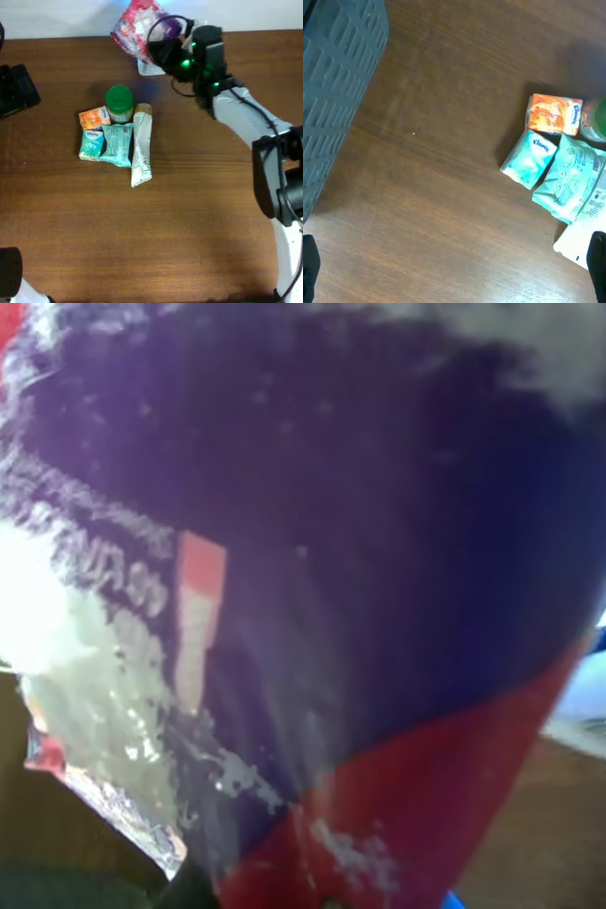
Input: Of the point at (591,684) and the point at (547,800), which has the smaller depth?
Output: The point at (591,684)
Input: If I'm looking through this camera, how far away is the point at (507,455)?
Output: 2.9 inches
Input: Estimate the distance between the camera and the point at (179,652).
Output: 3.3 inches
